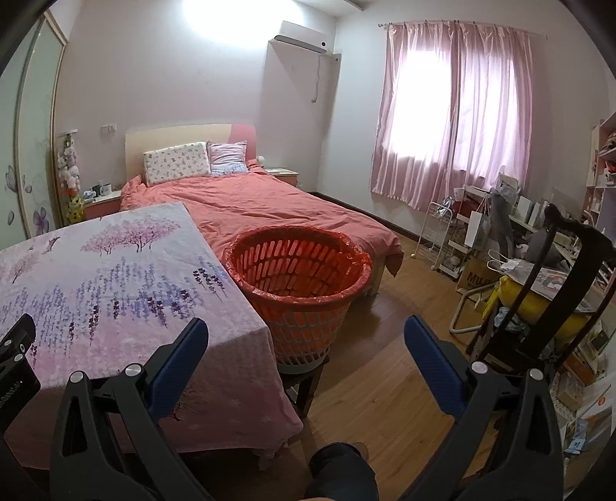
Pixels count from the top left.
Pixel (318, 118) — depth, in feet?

about 10.0 feet

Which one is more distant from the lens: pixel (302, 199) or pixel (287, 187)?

pixel (287, 187)

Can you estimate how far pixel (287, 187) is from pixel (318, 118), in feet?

about 5.7 feet

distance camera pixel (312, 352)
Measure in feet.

about 1.5 feet

